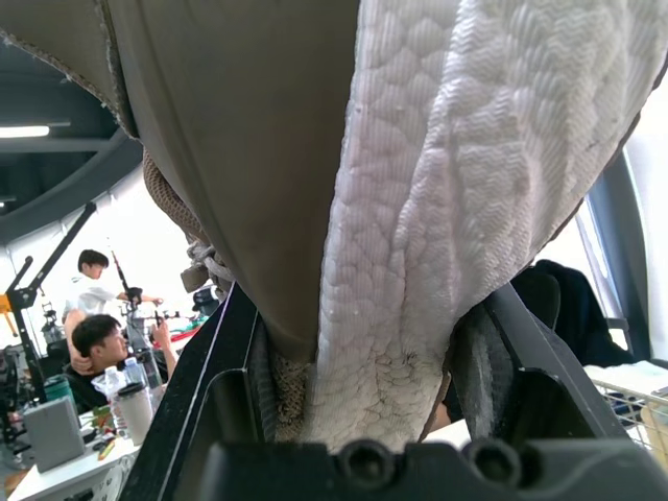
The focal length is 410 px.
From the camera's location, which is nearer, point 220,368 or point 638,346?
point 220,368

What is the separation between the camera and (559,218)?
65 mm

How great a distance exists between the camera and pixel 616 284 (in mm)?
966

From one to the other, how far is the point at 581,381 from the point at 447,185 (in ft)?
0.12

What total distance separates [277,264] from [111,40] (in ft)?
0.15

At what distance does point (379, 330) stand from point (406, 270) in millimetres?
13

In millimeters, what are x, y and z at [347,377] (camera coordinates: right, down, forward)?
(3, 24, 76)

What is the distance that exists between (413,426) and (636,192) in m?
1.09

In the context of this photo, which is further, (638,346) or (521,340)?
(638,346)

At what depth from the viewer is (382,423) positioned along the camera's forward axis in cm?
9.2

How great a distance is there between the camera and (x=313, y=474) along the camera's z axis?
0.05m

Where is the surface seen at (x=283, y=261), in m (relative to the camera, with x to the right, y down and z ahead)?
(-0.008, 0.002, 0.064)

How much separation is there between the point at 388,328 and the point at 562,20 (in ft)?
0.18

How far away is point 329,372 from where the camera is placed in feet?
0.24

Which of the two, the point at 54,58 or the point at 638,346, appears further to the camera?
the point at 638,346

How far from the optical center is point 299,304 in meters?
0.07

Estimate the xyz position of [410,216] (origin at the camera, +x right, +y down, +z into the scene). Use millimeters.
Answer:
(11, -5, 59)

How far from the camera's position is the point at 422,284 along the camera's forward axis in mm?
65

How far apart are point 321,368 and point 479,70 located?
5.5cm

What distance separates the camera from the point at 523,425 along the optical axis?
0.211 feet

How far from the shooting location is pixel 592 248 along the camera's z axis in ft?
3.24
